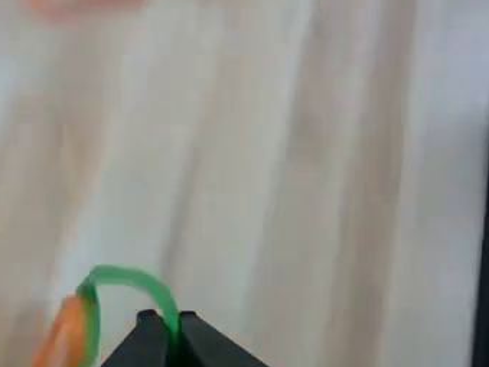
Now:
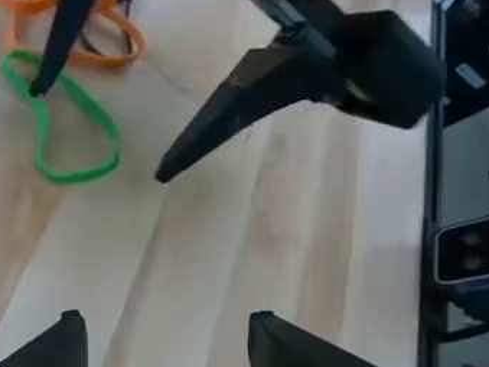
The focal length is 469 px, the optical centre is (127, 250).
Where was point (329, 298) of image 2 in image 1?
[381, 187]
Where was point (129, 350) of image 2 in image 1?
[179, 264]
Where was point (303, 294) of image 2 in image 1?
[352, 187]
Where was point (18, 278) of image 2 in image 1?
[71, 215]
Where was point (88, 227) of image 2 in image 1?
[128, 158]
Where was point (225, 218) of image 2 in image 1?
[264, 124]
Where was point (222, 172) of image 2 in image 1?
[257, 76]
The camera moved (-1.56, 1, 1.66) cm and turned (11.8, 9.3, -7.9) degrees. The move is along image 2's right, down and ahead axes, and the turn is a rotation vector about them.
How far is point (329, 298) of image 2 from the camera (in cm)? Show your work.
Same point in image 1: (381, 187)
Lens distortion: small
Without the rotation = (381, 187) rotated by (-11.8, -9.3, 7.9) degrees = (289, 313)
Shift in x = 289 - 329 = -40 px
Pixels from centre = 289 - 127 = 162 px
Depth = (focal length × move right - pixels from centre × move ahead) / shift = (469 × (-1.56) - 162 × 1.66) / (-40) = (-731.64 - 268.92) / (-40) = -1000.56 / (-40) = 25.0 cm
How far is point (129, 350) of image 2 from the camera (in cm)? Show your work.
Same point in image 1: (179, 264)
Lens distortion: small
Without the rotation = (179, 264) rotated by (-11.8, -9.3, 7.9) degrees = (94, 364)
Shift in x = 94 - 129 = -35 px
Pixels from centre = 94 - 127 = -33 px
Depth = (focal length × move right - pixels from centre × move ahead) / shift = (469 × (-1.56) - (-33) × 1.66) / (-35) = (-731.64 - (-54.78)) / (-35) = -676.86 / (-35) = 19.3 cm
